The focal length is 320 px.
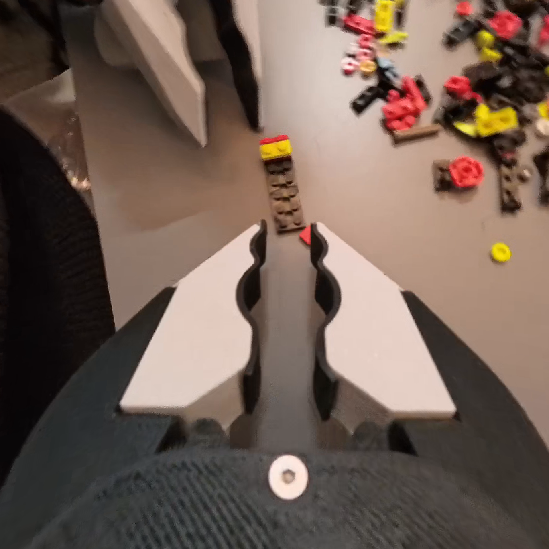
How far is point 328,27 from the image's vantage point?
18.8cm

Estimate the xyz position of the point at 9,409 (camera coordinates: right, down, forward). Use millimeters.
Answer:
(-107, 54, 142)

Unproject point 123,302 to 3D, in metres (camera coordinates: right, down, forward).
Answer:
(-0.079, 0.014, 0.178)

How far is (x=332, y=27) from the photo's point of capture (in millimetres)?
188

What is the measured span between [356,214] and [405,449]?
0.126 metres

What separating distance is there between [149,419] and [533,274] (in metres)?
0.177

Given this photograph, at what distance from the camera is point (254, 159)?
0.595 feet

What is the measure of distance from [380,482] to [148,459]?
3.7 centimetres

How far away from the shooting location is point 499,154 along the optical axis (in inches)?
6.22

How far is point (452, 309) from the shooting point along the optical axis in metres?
0.155

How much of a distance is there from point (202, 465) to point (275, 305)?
115mm

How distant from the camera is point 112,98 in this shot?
200 mm

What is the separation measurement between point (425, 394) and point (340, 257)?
5.2 cm

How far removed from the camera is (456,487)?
0.163 ft

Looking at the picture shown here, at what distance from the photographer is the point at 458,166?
0.158 m

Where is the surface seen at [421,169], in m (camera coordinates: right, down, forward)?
(0.081, -0.058, 0.168)

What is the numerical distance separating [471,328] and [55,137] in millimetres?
317

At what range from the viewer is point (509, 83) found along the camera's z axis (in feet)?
0.544
